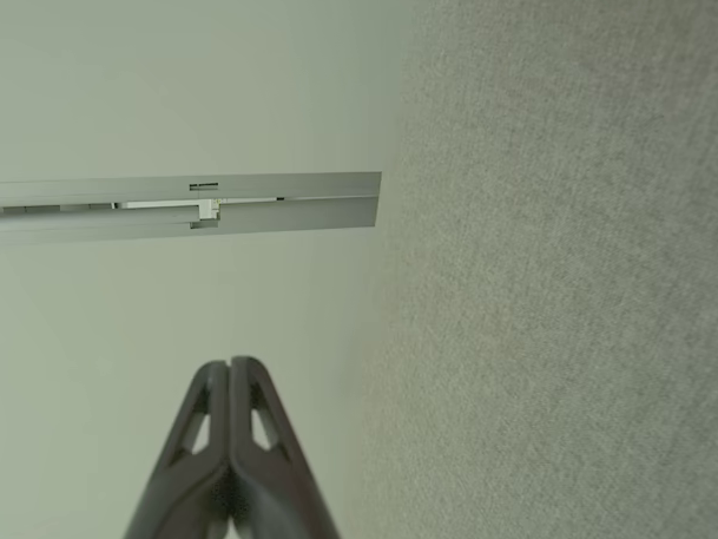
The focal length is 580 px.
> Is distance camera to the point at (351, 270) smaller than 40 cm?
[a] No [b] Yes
a
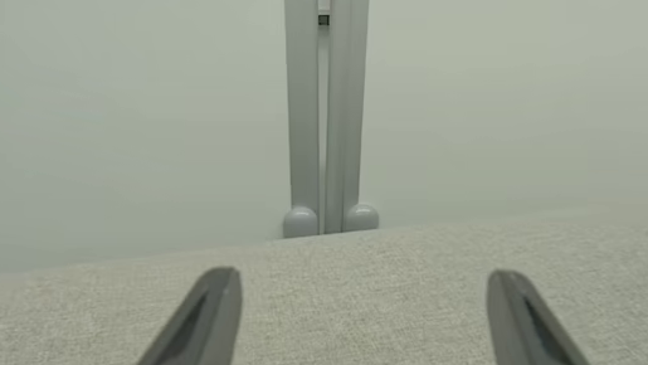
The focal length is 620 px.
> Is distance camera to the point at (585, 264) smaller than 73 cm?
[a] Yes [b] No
a
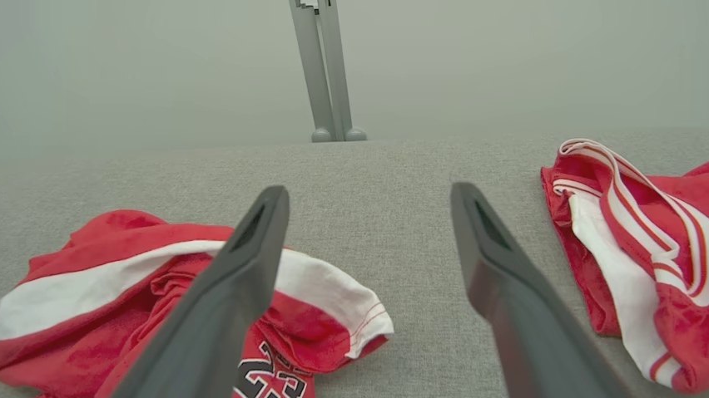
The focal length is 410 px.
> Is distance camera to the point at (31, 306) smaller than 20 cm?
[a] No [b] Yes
a
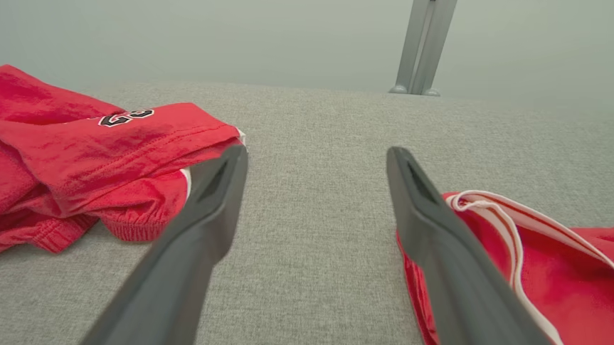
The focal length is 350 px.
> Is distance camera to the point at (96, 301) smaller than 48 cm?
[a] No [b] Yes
b
